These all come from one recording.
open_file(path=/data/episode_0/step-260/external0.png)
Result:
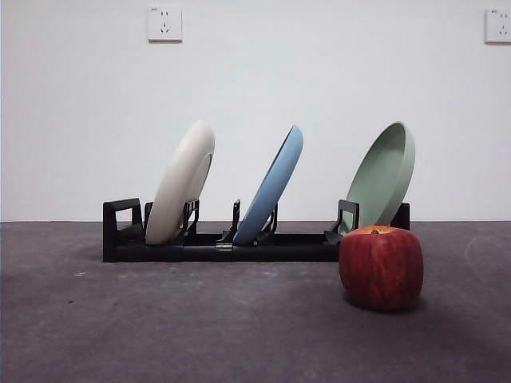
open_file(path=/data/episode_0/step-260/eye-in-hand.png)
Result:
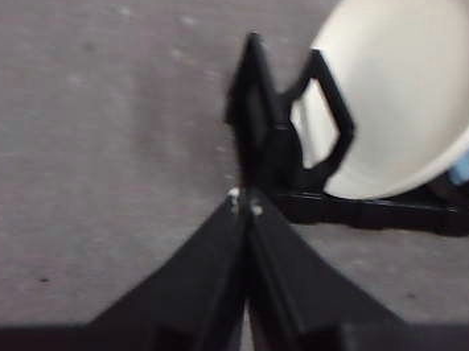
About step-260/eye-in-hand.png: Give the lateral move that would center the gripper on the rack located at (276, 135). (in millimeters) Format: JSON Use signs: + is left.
{"left_mm": -19}

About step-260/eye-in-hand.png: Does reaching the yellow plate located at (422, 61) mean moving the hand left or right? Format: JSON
{"answer": "right"}

